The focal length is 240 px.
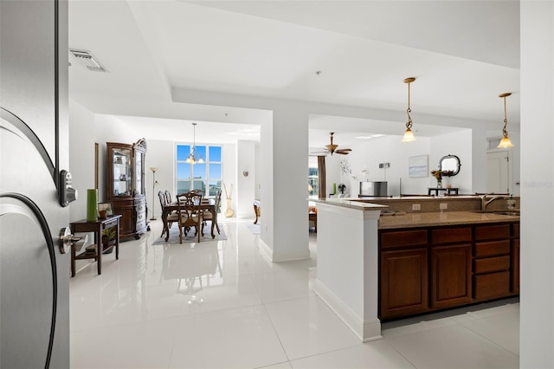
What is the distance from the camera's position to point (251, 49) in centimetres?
252

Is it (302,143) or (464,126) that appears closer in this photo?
(302,143)

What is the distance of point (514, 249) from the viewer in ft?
8.07

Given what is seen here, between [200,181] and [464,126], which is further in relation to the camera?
[200,181]

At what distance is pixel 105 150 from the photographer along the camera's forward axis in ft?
15.9

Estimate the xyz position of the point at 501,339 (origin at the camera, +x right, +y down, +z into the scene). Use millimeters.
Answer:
(1765, 1214, 1920)

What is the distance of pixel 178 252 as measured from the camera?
424 centimetres

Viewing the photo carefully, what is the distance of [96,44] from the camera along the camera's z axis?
205 cm

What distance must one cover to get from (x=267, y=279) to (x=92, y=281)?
7.04 ft

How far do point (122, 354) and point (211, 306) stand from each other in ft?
2.71

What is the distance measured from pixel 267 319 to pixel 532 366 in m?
1.72

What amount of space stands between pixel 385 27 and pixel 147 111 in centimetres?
354

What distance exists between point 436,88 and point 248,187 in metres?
6.16

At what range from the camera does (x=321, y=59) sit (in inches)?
107

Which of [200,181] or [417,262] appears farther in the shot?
[200,181]

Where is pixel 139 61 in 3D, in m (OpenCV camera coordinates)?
(-1.33, -1.19, 2.36)

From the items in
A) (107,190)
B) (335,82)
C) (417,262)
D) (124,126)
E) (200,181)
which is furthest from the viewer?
(200,181)

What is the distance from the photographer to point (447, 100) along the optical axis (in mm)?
4121

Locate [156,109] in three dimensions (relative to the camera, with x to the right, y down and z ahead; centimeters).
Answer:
(-187, -116, 378)

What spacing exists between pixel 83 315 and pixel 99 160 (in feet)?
10.9

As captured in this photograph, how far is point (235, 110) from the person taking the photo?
383cm

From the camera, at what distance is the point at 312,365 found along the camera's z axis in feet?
5.45

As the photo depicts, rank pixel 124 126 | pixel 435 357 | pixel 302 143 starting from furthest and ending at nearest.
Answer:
1. pixel 124 126
2. pixel 302 143
3. pixel 435 357
